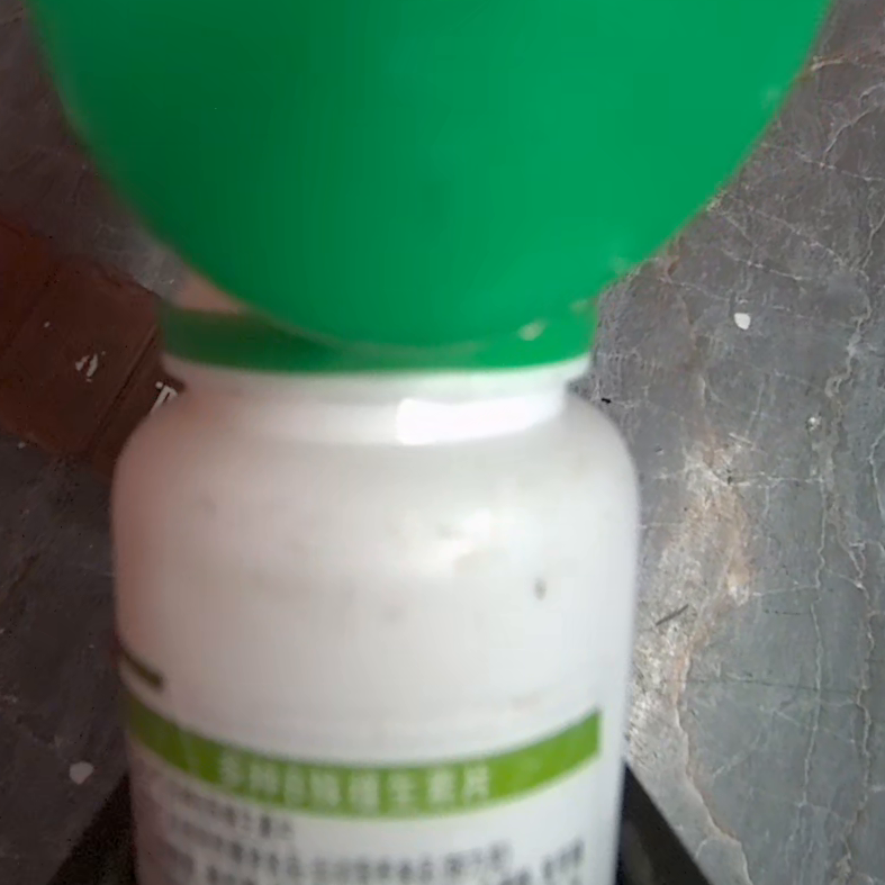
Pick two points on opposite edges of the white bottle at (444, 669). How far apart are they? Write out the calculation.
Real span ≈ 4.1 cm
Edges: (123, 669), (629, 669)
Span in the image = 629 - 123 = 506 px
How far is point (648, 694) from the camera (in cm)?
18.0
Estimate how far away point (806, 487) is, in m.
0.199
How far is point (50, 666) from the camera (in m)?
0.172
